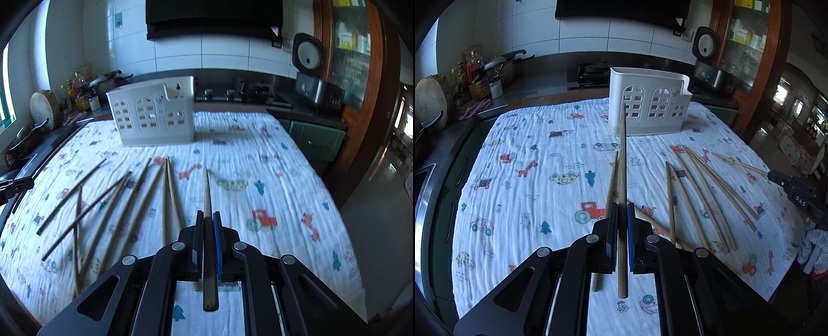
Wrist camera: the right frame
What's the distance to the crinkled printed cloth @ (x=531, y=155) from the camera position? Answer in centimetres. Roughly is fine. The crinkled printed cloth @ (x=531, y=155) sits about 28 cm away.
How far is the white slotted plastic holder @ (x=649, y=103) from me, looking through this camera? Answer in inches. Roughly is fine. About 12 in from the camera.
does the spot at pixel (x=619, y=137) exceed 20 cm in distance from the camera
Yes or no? yes
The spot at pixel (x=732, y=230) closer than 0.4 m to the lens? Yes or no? yes
